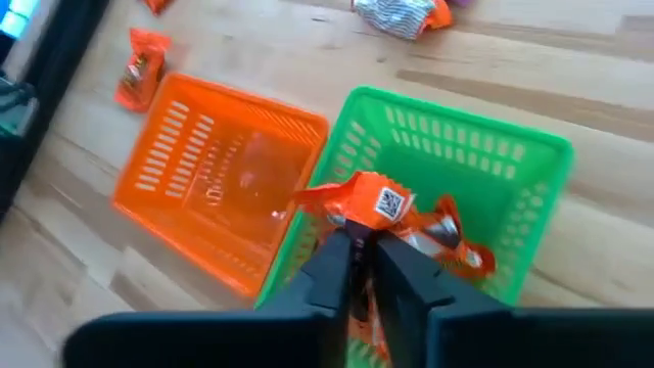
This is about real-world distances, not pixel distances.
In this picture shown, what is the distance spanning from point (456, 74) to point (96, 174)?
1.215 ft

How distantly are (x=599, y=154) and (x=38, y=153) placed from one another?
56.6 centimetres

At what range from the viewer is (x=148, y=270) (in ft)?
0.98

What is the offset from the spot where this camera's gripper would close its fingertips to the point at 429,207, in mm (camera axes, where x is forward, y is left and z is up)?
(102, -50, 5)

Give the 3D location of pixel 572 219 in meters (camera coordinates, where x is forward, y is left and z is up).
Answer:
(0.184, -0.132, -0.019)

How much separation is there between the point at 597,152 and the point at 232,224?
0.825 ft

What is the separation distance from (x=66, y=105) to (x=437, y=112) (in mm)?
458

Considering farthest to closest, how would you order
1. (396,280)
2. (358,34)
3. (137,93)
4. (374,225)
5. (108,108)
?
(108,108) > (137,93) > (358,34) > (374,225) > (396,280)

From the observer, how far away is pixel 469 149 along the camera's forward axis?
188 mm

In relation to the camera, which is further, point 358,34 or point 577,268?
point 358,34

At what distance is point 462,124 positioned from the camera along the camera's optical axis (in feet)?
0.55

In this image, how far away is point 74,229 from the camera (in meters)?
0.35

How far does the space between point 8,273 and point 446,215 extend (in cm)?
48.9

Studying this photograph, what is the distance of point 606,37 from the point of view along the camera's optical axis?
0.639 feet

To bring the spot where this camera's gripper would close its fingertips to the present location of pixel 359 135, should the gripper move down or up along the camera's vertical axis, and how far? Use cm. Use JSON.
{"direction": "up", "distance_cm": 4.9}

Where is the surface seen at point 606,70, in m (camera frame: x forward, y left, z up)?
(0.191, -0.158, 0.067)

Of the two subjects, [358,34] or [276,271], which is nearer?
[276,271]

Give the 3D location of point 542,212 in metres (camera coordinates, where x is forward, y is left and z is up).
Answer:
(0.141, -0.088, -0.011)

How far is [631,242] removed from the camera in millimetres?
172

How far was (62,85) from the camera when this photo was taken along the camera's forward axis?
0.41 metres

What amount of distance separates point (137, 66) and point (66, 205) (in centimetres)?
17.5

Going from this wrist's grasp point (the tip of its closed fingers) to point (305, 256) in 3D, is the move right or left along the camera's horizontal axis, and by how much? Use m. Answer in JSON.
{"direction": "left", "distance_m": 0.028}

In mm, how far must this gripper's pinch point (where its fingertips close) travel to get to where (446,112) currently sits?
90

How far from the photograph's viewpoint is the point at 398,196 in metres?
0.10

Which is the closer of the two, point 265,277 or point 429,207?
point 265,277

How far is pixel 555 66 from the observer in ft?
0.66

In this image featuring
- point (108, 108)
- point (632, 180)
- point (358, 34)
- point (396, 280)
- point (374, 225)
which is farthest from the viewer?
point (108, 108)
